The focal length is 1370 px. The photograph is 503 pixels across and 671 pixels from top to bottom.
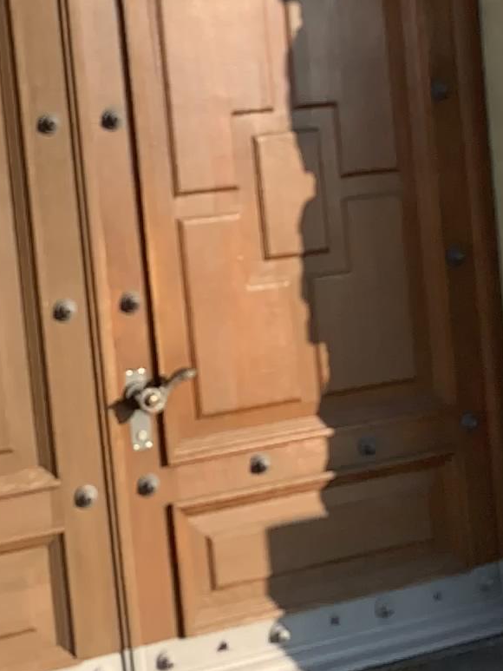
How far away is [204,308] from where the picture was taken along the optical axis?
395cm

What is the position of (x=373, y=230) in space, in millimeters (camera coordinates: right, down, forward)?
(367, -319, 4192)

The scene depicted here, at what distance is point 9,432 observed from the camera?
3.72m

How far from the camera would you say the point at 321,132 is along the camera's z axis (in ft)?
13.3

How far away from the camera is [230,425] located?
4014 mm

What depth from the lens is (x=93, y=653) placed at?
3.91 metres

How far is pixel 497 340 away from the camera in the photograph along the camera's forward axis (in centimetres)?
439

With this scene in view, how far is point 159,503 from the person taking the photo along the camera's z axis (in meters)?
3.94

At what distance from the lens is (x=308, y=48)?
4.03 metres

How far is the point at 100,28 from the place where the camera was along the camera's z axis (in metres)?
3.73
